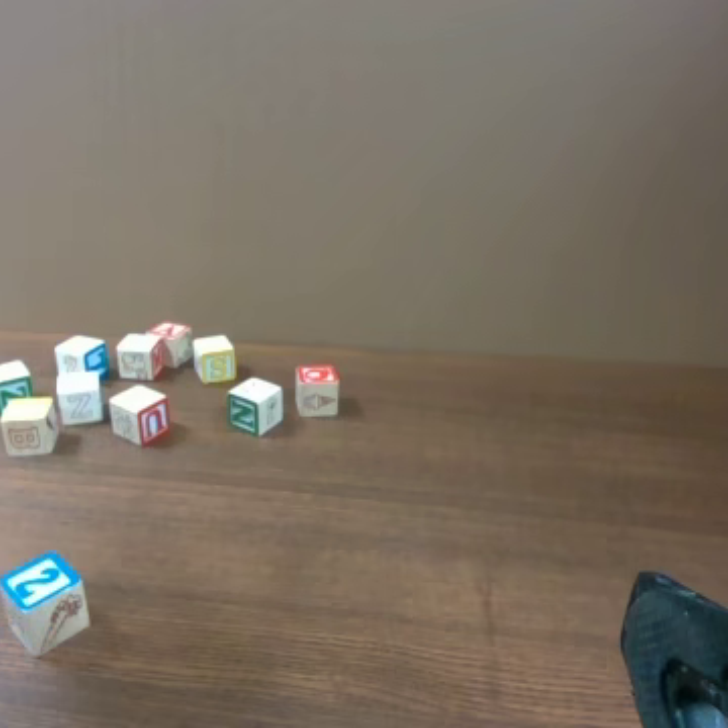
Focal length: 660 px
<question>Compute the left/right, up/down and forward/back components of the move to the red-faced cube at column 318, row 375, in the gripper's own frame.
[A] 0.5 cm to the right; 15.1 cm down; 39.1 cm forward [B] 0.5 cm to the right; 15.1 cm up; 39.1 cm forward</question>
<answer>A</answer>
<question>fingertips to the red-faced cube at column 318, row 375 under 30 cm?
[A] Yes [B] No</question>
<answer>B</answer>
